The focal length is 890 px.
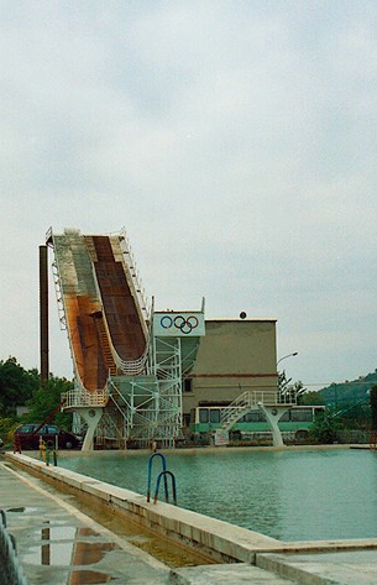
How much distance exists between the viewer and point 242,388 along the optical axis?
68.6 metres

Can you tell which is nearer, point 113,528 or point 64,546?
point 64,546

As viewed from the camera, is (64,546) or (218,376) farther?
(218,376)

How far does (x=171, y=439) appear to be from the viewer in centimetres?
4826

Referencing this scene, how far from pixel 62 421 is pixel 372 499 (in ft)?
164

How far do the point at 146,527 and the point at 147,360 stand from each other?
35.6m

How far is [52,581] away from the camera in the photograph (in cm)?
773

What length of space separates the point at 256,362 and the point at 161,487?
49.1 meters

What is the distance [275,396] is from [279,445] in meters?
3.53

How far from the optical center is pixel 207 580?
7.00 metres

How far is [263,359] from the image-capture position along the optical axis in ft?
229

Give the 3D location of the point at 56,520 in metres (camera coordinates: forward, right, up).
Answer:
(12.98, -1.94, -3.33)

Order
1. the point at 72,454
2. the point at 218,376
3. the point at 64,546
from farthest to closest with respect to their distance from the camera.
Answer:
the point at 218,376 > the point at 72,454 > the point at 64,546

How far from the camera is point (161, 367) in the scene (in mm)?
47722

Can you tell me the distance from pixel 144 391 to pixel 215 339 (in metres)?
21.6

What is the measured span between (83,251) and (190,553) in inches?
1914

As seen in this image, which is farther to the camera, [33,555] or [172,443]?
[172,443]

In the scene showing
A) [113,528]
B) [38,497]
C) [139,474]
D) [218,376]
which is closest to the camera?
[113,528]

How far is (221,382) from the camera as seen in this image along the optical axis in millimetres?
69381

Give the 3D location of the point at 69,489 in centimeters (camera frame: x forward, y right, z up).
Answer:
(1909, -255, -423)

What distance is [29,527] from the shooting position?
11.9 meters

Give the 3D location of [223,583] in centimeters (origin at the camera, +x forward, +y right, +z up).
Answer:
(690, 27, -226)

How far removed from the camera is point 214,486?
2168cm
